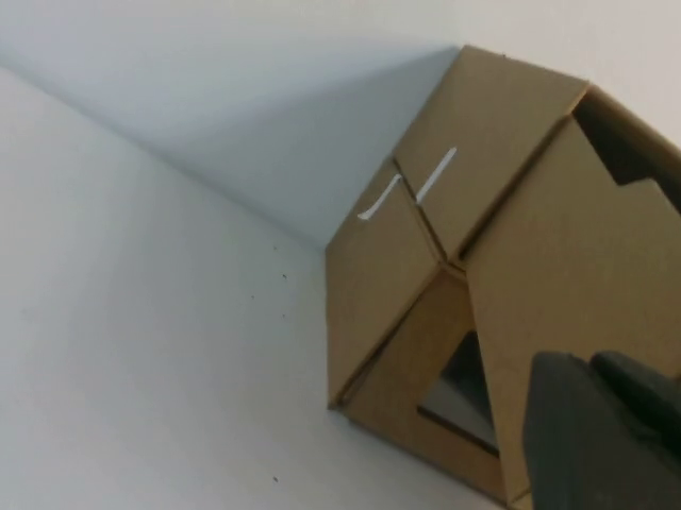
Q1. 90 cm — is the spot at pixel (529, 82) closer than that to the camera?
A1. Yes

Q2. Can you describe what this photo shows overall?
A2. A brown, cabinet-like structure with flat panels stands against a pale wall, appearing tilted in the view. Two of its upper panels have thin white strips that look like handles, and there is an open space below with something dark and grey inside. Dark gripper fingers show at the lower right.

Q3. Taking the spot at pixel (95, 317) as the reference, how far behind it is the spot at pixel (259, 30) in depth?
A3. Depth difference is 25.3 cm.

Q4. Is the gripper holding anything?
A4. No object can be seen held in the gripper.

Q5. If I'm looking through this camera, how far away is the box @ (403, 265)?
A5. Somewhere near 51.9 cm.

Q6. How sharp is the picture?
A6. It is a little soft and blurry, though the main shapes are still clear.

